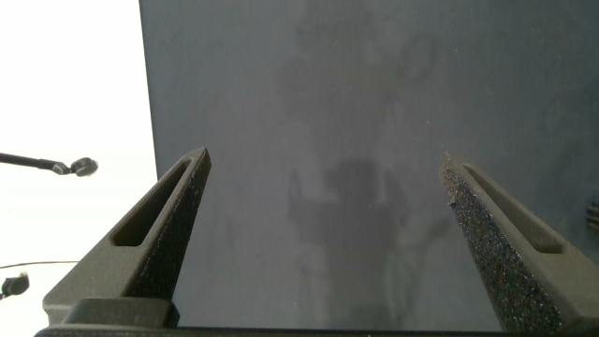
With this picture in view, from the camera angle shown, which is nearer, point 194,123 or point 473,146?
point 473,146

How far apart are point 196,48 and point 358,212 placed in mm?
275

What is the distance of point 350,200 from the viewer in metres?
0.344

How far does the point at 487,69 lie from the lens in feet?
1.026

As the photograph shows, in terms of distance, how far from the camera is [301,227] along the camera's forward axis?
1.165 feet

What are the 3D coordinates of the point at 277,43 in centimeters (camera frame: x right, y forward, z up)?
(-2.5, 34.8, 14.3)

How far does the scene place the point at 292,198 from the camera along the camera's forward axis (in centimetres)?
35.5

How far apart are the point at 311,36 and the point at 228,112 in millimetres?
130

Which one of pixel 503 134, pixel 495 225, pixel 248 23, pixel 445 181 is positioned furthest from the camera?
pixel 248 23

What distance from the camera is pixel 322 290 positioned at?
13.95 inches

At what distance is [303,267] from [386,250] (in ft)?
0.318

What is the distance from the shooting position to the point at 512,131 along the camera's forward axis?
311mm

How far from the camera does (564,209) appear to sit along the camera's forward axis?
306 mm

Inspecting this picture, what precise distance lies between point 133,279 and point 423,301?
34.2 centimetres

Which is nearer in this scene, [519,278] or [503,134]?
[519,278]

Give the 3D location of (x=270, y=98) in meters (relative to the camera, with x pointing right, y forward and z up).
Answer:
(-0.033, 0.353, 0.081)

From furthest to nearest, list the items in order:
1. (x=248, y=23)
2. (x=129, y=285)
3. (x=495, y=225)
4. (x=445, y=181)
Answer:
(x=248, y=23) > (x=445, y=181) > (x=495, y=225) > (x=129, y=285)

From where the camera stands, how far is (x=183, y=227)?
0.096m

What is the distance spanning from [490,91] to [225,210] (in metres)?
0.323

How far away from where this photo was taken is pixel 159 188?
0.095 meters

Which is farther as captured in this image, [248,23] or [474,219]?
[248,23]

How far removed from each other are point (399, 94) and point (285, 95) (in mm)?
125

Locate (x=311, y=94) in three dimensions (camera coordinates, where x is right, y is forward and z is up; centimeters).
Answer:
(1.3, 34.5, 8.4)
